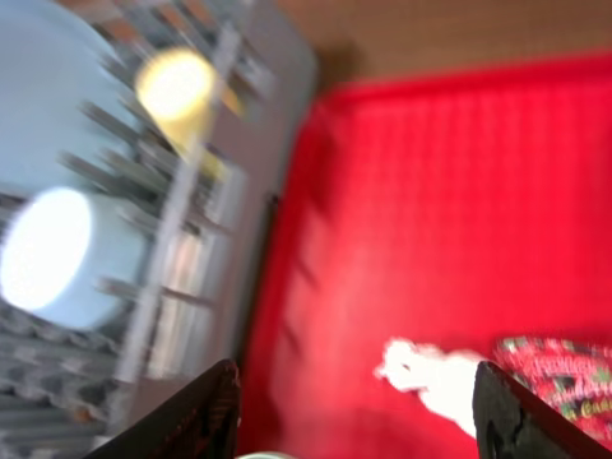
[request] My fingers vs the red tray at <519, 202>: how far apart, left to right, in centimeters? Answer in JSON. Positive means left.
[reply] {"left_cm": -11.1}
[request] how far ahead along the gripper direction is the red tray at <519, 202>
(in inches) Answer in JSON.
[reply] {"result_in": 7.6}
